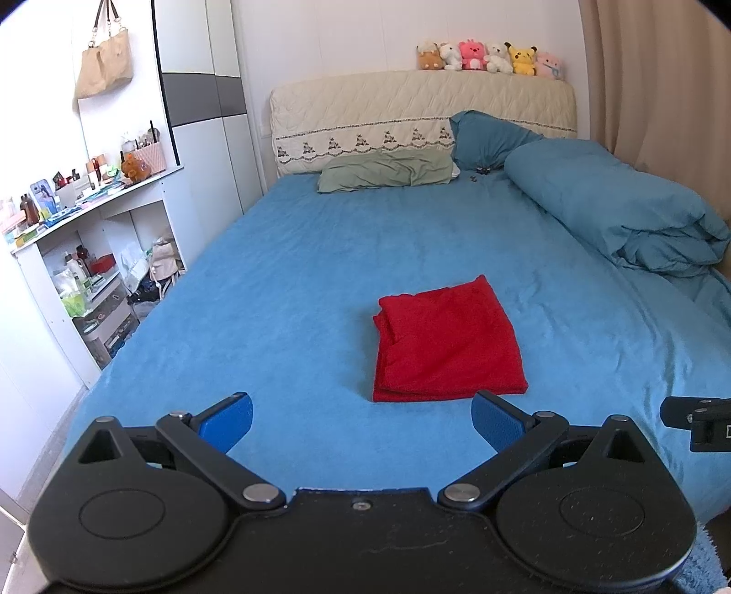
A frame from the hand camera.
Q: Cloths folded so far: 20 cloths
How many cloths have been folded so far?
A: 20 cloths
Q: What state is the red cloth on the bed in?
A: folded and lying flat
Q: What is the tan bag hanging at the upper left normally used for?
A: carrying personal items
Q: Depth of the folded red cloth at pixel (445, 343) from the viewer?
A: 520 mm
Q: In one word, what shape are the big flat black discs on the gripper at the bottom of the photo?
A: round
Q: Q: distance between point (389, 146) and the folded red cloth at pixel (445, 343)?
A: 1470 mm
